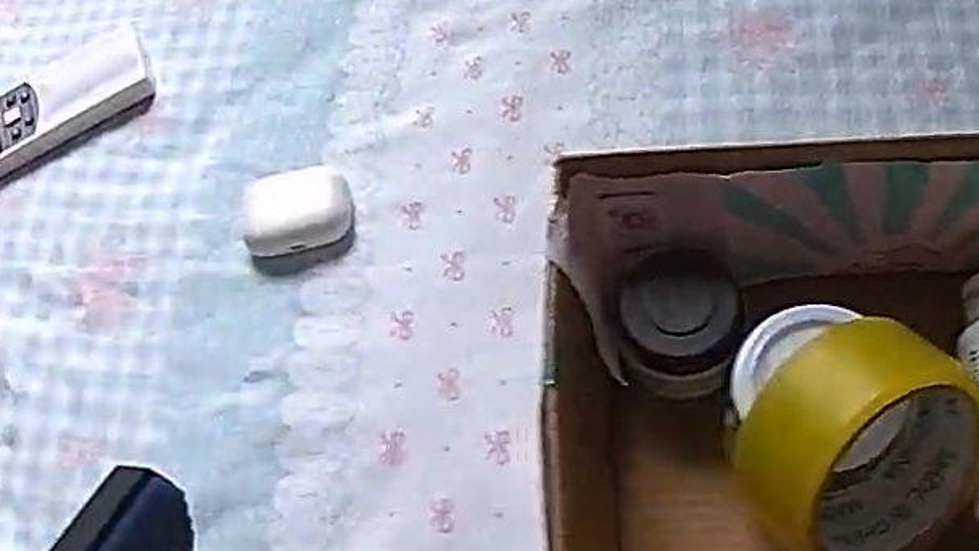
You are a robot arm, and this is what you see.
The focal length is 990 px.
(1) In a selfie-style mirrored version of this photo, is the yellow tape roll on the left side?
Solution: yes
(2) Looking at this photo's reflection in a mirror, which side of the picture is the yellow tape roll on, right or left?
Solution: left
